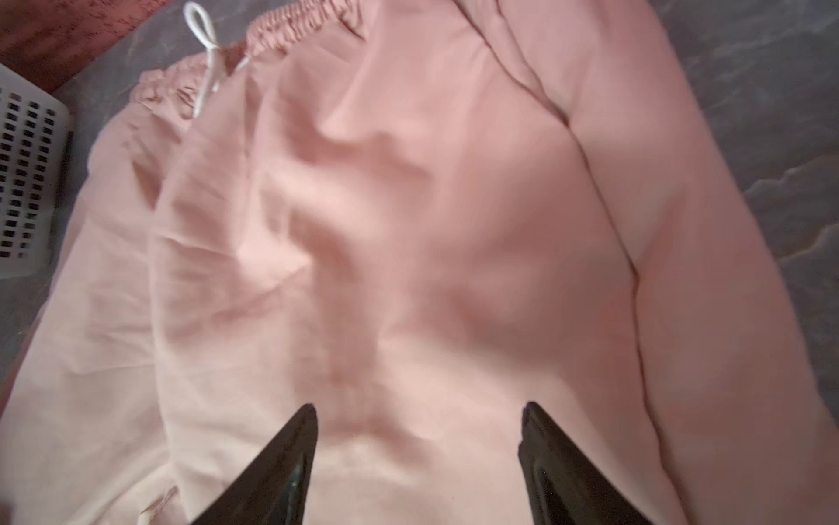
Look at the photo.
For a narrow frame that holds only half the photo, left or right, which half should go in so the white drawstring located at <211, 75> is excluded? Return JSON. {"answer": "right"}
Does a rightward nudge carry the white drawstring located at <211, 75> away from the centre or toward the centre of the image? Return JSON. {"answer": "toward the centre"}
